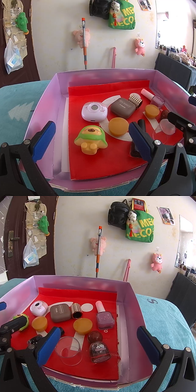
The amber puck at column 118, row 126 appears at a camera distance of 15.3 centimetres.
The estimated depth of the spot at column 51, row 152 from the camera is 11.6 centimetres.
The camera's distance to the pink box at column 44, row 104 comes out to 13.6 centimetres.
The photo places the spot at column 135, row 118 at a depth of 18.8 centimetres.
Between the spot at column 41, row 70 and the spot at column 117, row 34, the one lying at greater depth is the spot at column 41, row 70.
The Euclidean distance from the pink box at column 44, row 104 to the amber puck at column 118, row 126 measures 13.1 centimetres.
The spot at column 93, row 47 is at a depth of 102.1 centimetres.
